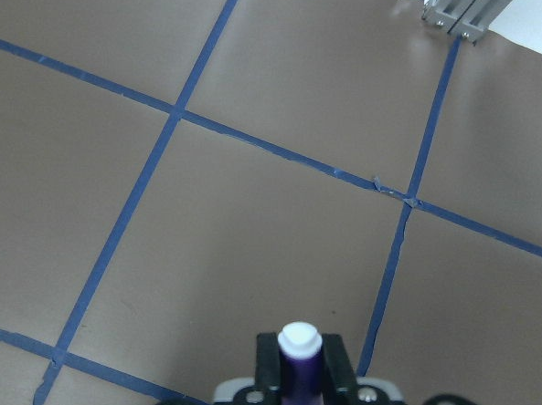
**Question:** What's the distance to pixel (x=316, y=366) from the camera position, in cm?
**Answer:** 13.3cm from the camera.

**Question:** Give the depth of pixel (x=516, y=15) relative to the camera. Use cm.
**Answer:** Depth: 51.0cm.

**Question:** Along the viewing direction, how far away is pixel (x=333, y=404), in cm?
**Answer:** Looks like 11.3cm.

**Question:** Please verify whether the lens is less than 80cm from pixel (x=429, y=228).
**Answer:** Yes.

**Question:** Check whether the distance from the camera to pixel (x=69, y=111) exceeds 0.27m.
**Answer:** Yes.

